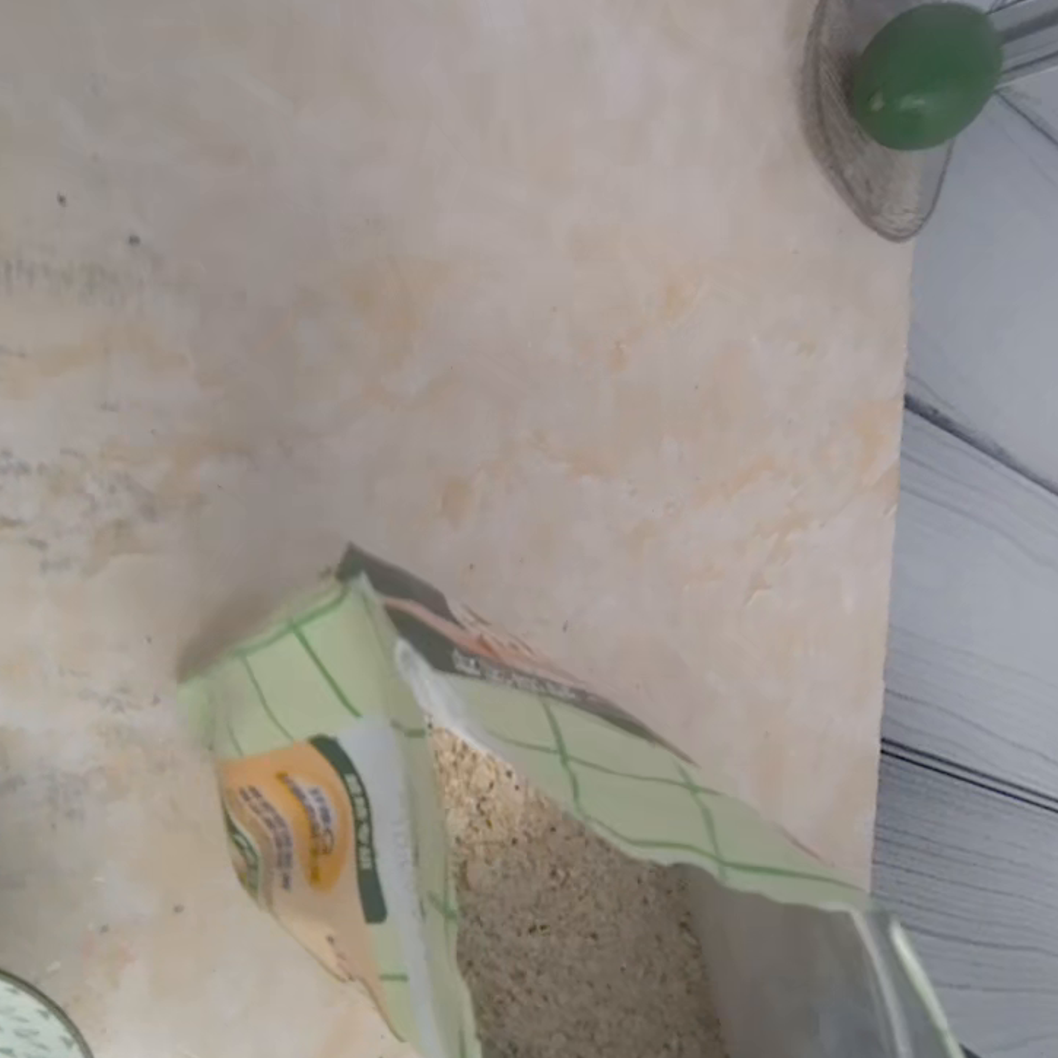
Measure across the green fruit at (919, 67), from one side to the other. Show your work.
Physical size ~ 6.8 cm
Opposite edges: (881, 29), (973, 121)
Size in the image = sqrt((973 - 881)**2 + (121 - 29)**2) = 130 px
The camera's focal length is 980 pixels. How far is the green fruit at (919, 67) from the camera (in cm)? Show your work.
Depth = focal length * physical size / size in the image = 980 * 6.8 / 130 = 51.3 cm
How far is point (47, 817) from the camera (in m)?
0.308
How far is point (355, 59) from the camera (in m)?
0.355
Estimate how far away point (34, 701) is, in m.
0.302
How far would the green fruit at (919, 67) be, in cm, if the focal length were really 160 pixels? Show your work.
Depth = focal length * physical size / size in the image = 160 * 6.8 / 130 = 8.4 cm
